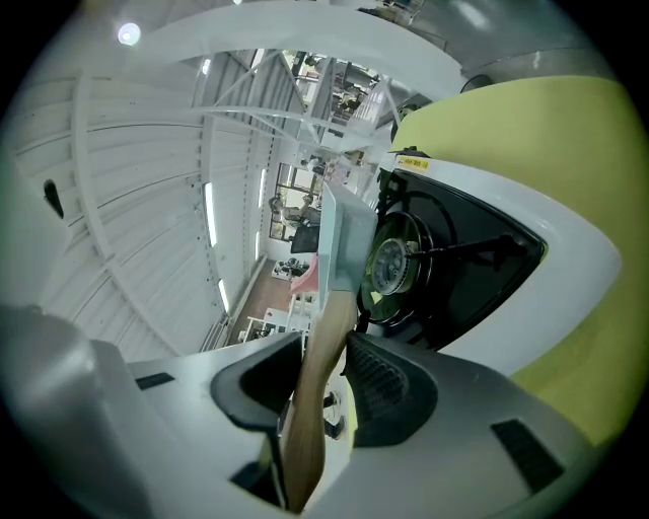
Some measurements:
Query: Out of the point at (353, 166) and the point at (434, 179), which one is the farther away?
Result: The point at (353, 166)
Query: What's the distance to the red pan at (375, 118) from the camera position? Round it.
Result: No red pan visible
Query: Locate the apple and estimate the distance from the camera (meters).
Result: No apple in view
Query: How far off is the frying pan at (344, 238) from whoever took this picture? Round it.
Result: Around 0.1 metres
